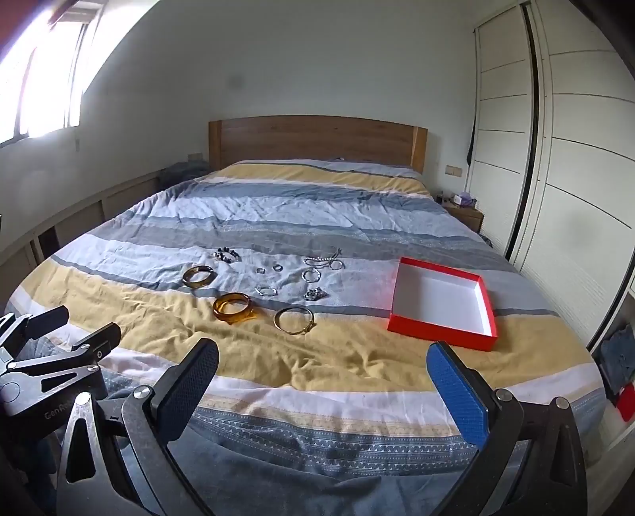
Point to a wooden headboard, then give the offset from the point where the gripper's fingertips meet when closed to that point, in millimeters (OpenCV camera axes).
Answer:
[318, 139], offset (-42, -1087, 1638)

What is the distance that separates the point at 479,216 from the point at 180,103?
2818 millimetres

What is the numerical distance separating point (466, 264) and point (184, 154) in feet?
7.845

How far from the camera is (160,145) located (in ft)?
5.284

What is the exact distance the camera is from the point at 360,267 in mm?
572

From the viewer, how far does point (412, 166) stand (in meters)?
1.805

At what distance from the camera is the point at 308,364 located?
13.07 inches

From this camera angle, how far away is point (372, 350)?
353 millimetres

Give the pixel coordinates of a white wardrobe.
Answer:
[576,159]

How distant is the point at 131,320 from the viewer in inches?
13.89

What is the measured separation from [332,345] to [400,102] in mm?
2047

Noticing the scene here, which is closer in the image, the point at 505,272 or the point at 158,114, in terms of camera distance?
the point at 505,272

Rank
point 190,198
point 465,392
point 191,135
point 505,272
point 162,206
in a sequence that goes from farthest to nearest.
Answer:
point 191,135
point 190,198
point 162,206
point 505,272
point 465,392

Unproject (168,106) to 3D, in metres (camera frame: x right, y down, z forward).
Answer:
(-1.403, -1.488, 1.512)

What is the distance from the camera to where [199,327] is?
14.35 inches

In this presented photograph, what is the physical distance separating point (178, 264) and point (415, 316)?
0.547m

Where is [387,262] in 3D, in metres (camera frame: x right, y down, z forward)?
(0.163, -0.021, 0.602)

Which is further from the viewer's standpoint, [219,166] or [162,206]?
[219,166]

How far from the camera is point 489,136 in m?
1.443

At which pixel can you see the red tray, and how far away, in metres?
(445, 334), 0.363 metres
